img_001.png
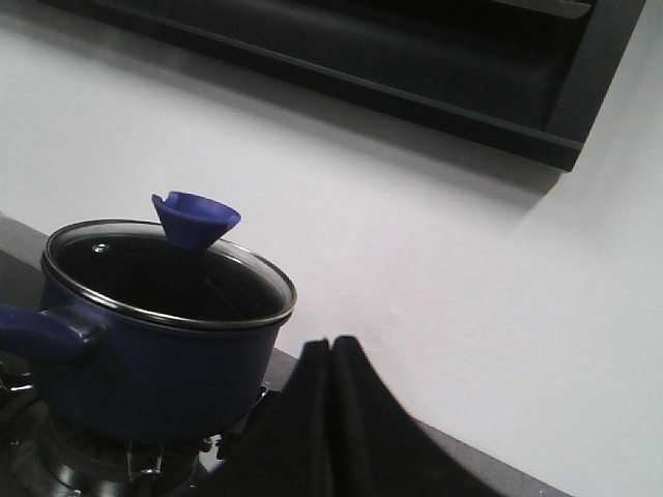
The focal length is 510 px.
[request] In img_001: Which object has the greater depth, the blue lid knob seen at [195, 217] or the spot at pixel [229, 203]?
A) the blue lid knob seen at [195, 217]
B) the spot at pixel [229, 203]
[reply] B
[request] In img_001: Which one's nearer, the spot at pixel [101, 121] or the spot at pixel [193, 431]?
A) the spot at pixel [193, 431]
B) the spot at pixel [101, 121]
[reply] A
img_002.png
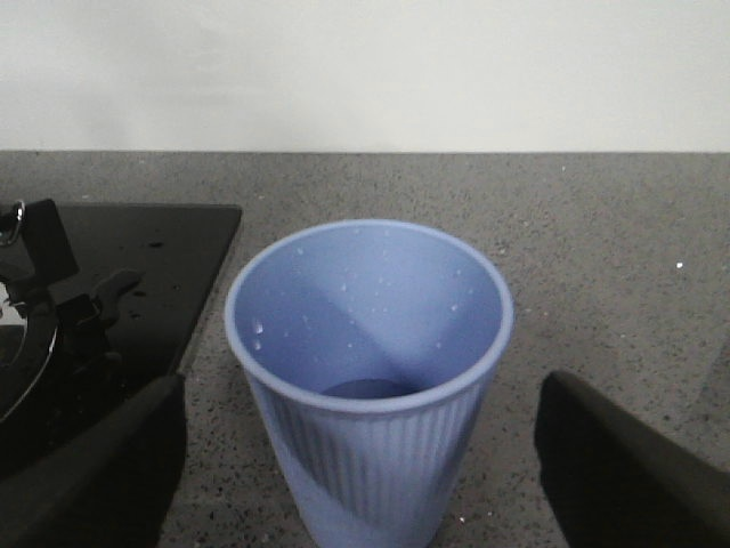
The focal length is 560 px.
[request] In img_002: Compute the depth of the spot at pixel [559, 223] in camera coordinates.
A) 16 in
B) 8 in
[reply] A
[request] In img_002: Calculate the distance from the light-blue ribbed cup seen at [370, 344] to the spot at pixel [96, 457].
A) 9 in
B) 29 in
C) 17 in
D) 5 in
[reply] D
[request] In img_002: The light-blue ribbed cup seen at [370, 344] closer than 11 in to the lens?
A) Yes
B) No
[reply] A
